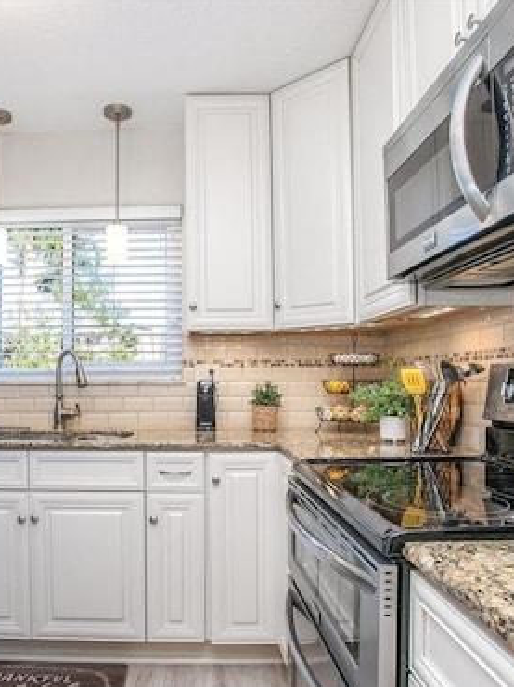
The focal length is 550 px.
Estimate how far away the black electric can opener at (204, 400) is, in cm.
269.9
